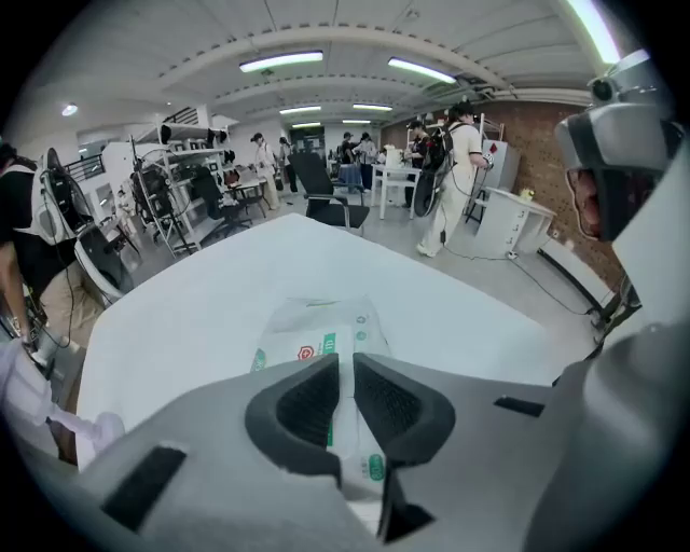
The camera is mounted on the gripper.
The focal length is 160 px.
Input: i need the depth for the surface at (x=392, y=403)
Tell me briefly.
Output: 0.07 meters, roughly.
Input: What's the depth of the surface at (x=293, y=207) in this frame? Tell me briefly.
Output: Approximately 3.23 meters.
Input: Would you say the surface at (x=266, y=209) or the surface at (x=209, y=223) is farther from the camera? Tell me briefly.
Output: The surface at (x=266, y=209) is the more distant one.
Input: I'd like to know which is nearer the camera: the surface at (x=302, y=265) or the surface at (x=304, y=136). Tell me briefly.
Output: Pretty sure it's the surface at (x=302, y=265).
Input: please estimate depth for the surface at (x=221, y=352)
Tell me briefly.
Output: Its depth is about 0.17 meters.
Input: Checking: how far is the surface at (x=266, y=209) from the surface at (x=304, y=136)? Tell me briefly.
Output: ~3.25 meters
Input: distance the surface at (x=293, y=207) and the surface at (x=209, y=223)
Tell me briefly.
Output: Around 1.68 meters.
